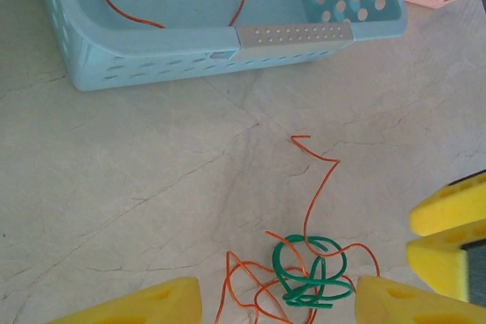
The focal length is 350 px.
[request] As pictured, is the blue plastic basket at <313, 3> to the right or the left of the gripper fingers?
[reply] right
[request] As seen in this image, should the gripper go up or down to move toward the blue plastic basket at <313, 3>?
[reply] up
